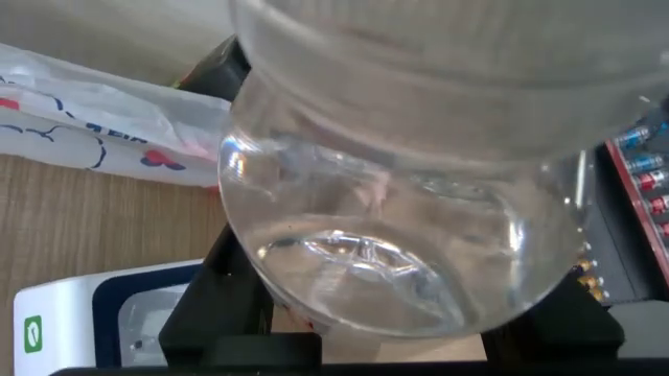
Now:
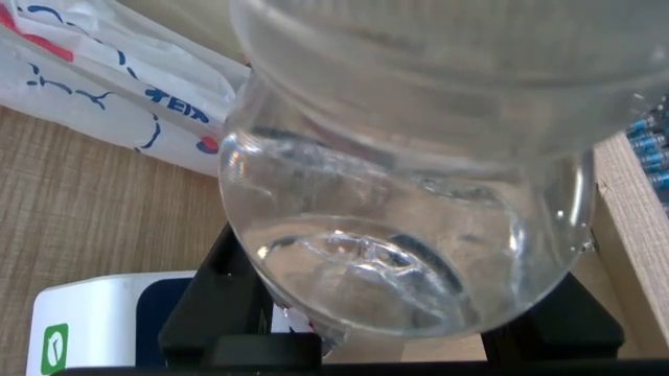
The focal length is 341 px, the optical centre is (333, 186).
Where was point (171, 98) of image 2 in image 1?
[109, 129]
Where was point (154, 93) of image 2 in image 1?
[94, 126]
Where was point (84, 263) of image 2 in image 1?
[52, 267]
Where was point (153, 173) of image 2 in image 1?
[107, 185]
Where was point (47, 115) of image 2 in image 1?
[4, 151]
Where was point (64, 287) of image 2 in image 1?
[35, 289]
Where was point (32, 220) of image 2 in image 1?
[4, 236]
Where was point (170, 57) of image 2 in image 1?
[103, 97]
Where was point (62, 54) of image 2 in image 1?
[8, 104]
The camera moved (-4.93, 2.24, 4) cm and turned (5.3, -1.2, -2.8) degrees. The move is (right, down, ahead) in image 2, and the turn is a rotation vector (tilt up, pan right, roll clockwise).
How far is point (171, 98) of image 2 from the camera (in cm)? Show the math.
Match in image 1: (109, 129)
Lens distortion: small
Corrected for the turn = (109, 129) rotated by (-5.3, 1.2, 2.8) degrees = (124, 151)
Shift in y = 151 - 98 = 53 px
Pixels from centre = 151 - 186 = -35 px
Depth = (focal length * move down - pixels from centre * move ahead) / shift = (341 * 2.24 - (-35) * 4) / 53 = (763.84 - (-140)) / 53 = 903.84 / 53 = 17.1 cm
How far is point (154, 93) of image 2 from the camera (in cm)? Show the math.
Match in image 1: (94, 126)
Lens distortion: small
Corrected for the turn = (94, 126) rotated by (-5.3, 1.2, 2.8) degrees = (110, 148)
Shift in y = 148 - 93 = 55 px
Pixels from centre = 148 - 186 = -38 px
Depth = (focal length * move down - pixels from centre * move ahead) / shift = (341 * 2.24 - (-38) * 4) / 55 = (763.84 - (-152)) / 55 = 915.84 / 55 = 16.7 cm
